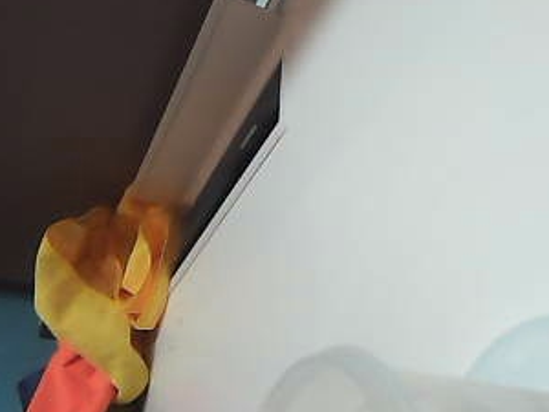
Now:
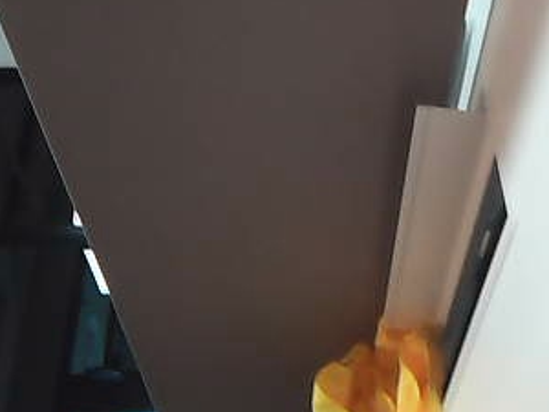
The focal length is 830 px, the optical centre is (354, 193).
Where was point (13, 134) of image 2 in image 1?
out of view
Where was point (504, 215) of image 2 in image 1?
[275, 117]
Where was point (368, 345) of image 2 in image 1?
[109, 209]
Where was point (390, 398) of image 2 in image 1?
[120, 264]
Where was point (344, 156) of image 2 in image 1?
[130, 17]
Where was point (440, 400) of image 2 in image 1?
[169, 274]
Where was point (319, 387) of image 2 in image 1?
[48, 240]
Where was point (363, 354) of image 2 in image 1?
[101, 217]
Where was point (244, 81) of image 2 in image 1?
out of view
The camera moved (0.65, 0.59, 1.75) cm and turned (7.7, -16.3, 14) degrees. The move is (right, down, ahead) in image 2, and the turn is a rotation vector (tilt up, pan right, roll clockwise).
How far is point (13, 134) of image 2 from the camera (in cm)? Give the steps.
Match in image 1: out of view, so can't triangulate
Depth by eye ≈ 480.7 cm
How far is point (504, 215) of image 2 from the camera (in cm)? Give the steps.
Match in image 1: (275, 117)
Lens distortion: small
Without the rotation = (275, 117) rotated by (-7.7, 16.3, -14) degrees = (509, 221)
Parallax in y = 221 − 215 = 6 px, too small to triangulate
Depth by eye ≈ 58.8 cm
